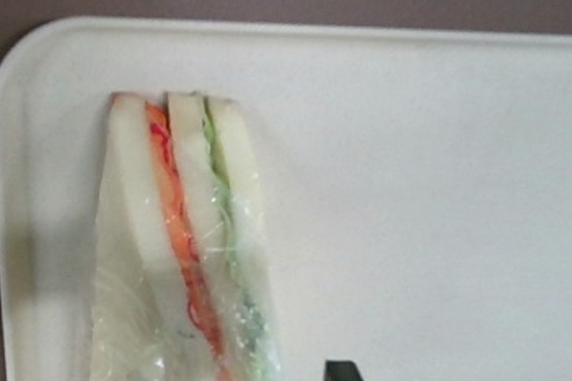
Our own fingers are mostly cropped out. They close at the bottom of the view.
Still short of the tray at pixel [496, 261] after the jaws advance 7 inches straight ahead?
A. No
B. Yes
A.

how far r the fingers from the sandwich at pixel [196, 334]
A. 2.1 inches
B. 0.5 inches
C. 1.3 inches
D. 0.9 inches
C.

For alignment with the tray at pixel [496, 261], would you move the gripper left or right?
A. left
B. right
B.

